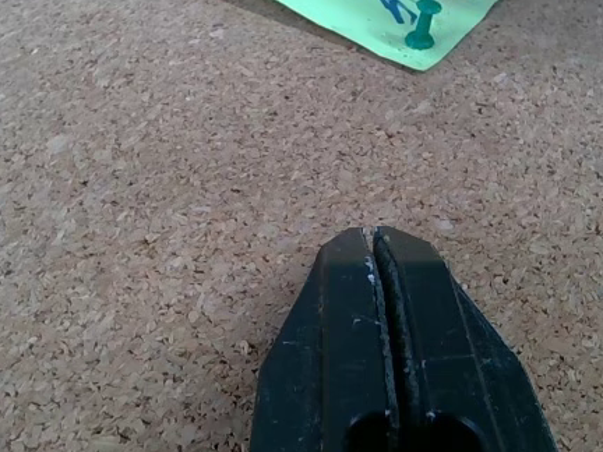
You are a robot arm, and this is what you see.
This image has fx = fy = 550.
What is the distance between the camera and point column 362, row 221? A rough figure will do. 0.11 meters.
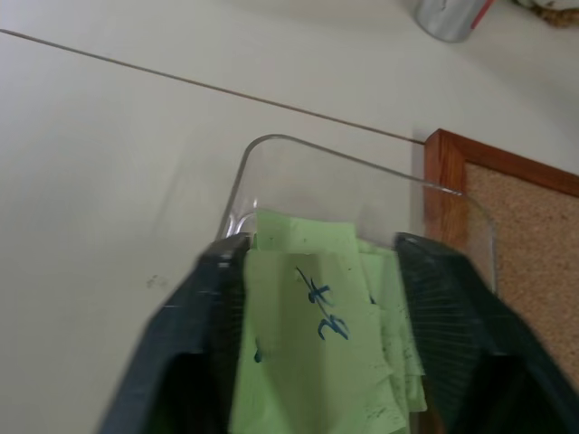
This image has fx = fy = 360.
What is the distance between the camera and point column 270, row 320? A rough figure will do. 0.11 meters.
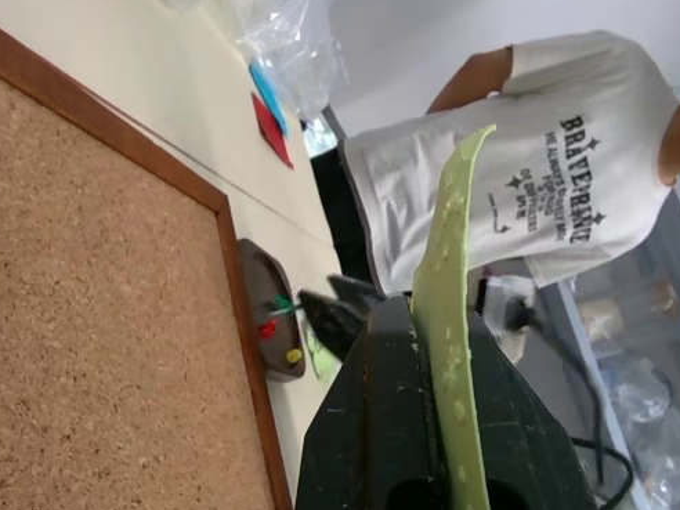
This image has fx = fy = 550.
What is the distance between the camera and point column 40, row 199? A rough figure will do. 0.18 meters.
